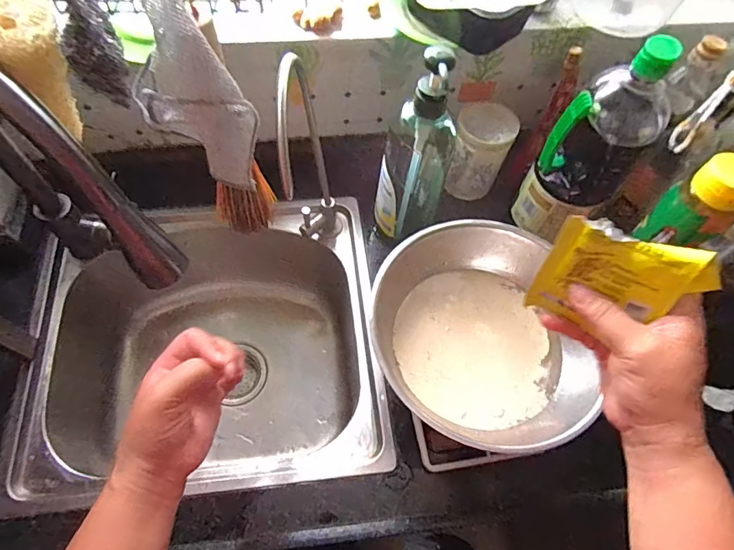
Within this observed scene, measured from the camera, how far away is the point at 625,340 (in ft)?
0.97

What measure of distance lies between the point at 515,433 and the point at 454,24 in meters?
0.47

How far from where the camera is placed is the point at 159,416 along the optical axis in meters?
0.31

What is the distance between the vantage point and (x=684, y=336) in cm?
28.8

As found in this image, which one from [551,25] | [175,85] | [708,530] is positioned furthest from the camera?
[551,25]

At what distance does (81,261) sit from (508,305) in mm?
614

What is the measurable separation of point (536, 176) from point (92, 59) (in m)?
0.52

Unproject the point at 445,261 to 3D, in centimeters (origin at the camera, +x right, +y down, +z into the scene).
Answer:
(9.9, -1.5, 58.7)

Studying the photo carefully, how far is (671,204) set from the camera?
50.3 cm

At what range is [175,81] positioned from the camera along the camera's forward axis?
36.0cm

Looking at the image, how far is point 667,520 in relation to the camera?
28.5 centimetres

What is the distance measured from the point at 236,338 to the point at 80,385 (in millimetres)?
254

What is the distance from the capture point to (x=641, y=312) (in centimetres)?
31.3

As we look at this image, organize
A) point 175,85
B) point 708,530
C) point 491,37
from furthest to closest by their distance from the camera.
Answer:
point 491,37 → point 175,85 → point 708,530

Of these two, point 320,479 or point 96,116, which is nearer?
point 320,479

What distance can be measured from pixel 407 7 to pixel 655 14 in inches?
12.73

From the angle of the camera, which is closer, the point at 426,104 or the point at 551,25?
the point at 426,104

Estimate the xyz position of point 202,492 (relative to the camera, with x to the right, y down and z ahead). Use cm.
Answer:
(-18.9, 24.9, 48.7)

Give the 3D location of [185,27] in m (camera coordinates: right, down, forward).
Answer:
(-0.130, -0.174, 0.322)

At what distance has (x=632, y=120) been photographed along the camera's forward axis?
1.653 ft

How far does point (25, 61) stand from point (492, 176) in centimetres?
57.7

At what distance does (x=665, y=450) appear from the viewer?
287 mm

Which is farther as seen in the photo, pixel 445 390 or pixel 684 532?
pixel 445 390
